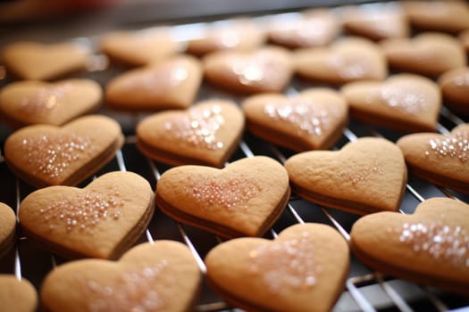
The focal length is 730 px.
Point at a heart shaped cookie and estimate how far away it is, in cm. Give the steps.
Location: (226, 196)
Opposite edges: (156, 197), (288, 194)
Apparent span = sqrt((288 - 156)^2 + (197 - 194)^2) = 132 px
True span ≈ 6.1 cm
Depth = focal length * true span / apparent span = 730 * 6.1 / 132 = 33.7 cm
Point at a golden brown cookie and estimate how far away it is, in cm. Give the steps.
Location: (90, 216)
Opposite edges: (22, 226), (153, 205)
Apparent span = sqrt((153 - 22)^2 + (226 - 205)^2) = 133 px
True span ≈ 5.9 cm
Depth = focal length * true span / apparent span = 730 * 5.9 / 133 = 32.4 cm
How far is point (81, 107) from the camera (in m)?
0.403
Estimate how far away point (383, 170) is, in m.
0.349
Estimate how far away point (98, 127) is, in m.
0.378
